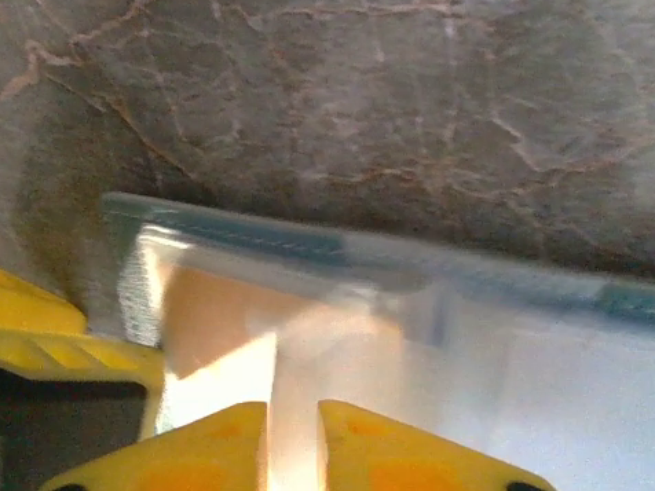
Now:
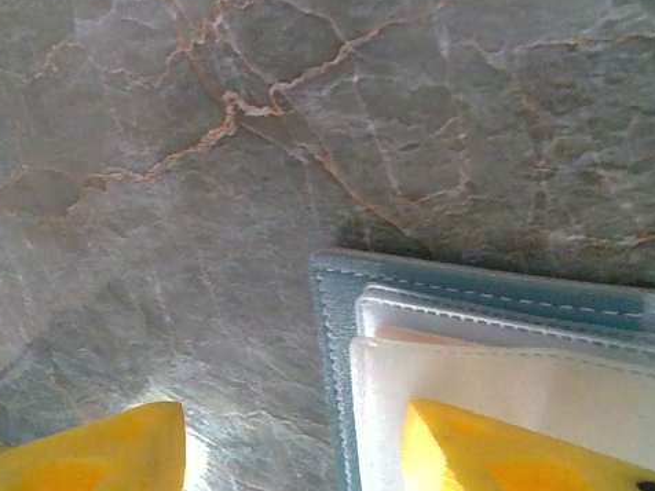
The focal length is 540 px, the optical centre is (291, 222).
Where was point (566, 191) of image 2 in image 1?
[311, 136]
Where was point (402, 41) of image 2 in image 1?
[182, 2]
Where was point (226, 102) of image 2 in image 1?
[28, 50]
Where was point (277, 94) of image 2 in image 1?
[77, 45]
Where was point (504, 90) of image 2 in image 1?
[263, 49]
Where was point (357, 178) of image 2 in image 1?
[149, 126]
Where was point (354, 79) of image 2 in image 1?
[144, 33]
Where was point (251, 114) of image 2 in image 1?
[52, 64]
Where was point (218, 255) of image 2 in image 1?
[22, 206]
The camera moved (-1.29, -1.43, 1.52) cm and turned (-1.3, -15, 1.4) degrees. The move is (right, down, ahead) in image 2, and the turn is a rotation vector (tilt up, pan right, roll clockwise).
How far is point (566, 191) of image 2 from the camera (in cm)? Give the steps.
Same point in image 1: (311, 136)
Lens distortion: small
Corrected for the turn = (311, 136) rotated by (1.3, 15, -1.4) degrees = (455, 117)
Shift in x = 455 - 566 = -111 px
Pixels from centre = 455 - 291 = 164 px
Depth = (focal length * move right - pixels from centre * move ahead) / shift = (540 * (-1.29) - 164 * 1.52) / (-111) = (-696.6 - 249.28) / (-111) = -945.88 / (-111) = 8.5 cm
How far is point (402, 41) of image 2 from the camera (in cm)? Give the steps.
Same point in image 1: (182, 2)
Lens distortion: small
Corrected for the turn = (182, 2) rotated by (1.3, 15, -1.4) degrees = (319, -7)
Shift in x = 319 - 402 = -83 px
Pixels from centre = 319 - 291 = 28 px
Depth = (focal length * move right - pixels from centre * move ahead) / shift = (540 * (-1.29) - 28 * 1.52) / (-83) = (-696.6 - 42.56) / (-83) = -739.16 / (-83) = 8.9 cm
